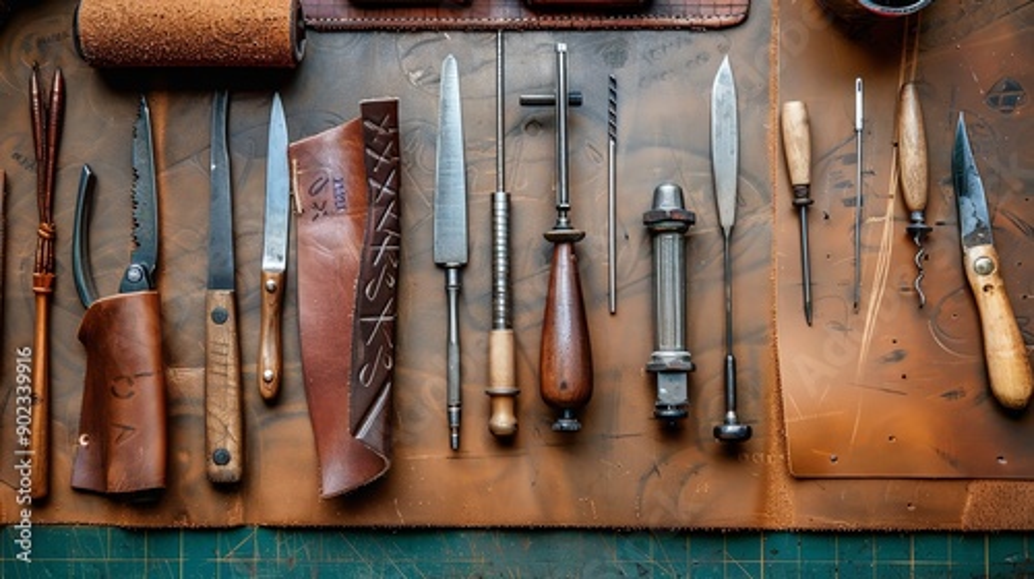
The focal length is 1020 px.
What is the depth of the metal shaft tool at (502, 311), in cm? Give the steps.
Edge pixels: (502, 30), (502, 437)
True size across the view ≈ 21.5 cm
Apparent size = 437 - 30 = 407 px
Distance = focal length × true size / apparent size = 1020 × 21.5 / 407 = 53.9 cm
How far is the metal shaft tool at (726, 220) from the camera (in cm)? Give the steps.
Edge pixels: (728, 57), (733, 442)
True size across the view ≈ 20.7 cm
Apparent size = √((733 - 728)² + (442 - 57)²) = 385 px
Distance = focal length × true size / apparent size = 1020 × 20.7 / 385 = 54.8 cm
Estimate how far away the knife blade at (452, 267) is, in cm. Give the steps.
Edge pixels: (452, 55), (449, 445)
True size across the view ≈ 20.9 cm
Apparent size = √((452 - 449)² + (445 - 55)²) = 390 px
Distance = focal length × true size / apparent size = 1020 × 20.9 / 390 = 54.7 cm
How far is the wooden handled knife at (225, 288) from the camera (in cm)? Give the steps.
Edge pixels: (225, 90), (222, 485)
True size across the view ≈ 21.1 cm
Apparent size = √((225 - 222)² + (485 - 90)²) = 395 px
Distance = focal length × true size / apparent size = 1020 × 21.1 / 395 = 54.5 cm
